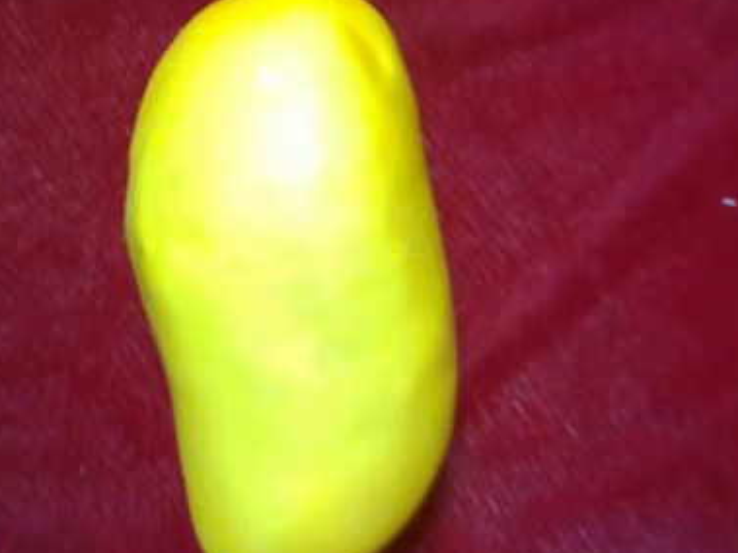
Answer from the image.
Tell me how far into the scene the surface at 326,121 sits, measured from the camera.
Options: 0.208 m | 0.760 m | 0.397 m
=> 0.208 m
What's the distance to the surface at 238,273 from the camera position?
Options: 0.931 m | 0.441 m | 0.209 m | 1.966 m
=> 0.209 m
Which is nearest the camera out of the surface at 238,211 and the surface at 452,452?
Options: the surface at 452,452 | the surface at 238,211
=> the surface at 238,211
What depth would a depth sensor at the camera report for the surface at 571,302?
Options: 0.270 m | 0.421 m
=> 0.270 m
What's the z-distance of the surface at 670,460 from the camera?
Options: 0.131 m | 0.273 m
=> 0.273 m
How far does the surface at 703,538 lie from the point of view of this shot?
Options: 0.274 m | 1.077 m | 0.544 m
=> 0.274 m
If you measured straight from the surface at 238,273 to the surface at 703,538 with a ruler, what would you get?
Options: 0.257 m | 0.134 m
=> 0.134 m
